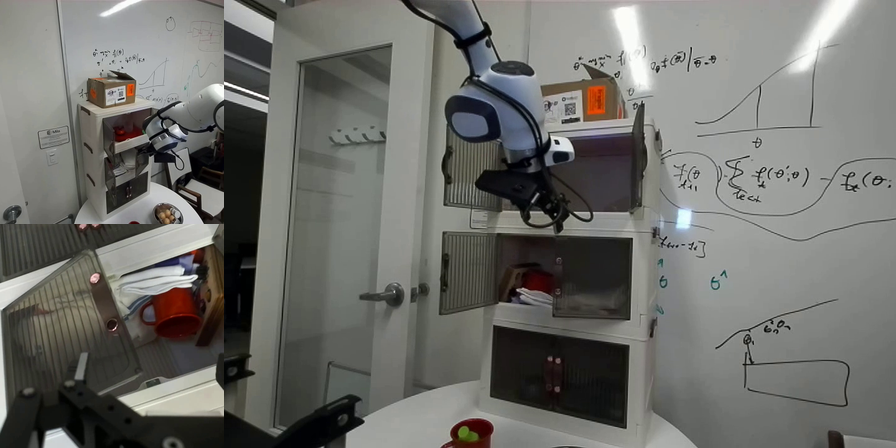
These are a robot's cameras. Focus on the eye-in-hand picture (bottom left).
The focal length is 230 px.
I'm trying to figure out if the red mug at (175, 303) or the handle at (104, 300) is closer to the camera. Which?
handle
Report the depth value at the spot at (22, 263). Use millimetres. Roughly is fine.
447
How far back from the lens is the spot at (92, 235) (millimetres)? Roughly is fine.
442
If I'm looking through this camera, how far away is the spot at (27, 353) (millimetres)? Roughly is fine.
341
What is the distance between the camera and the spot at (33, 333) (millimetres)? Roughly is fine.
351
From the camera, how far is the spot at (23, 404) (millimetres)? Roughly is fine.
100
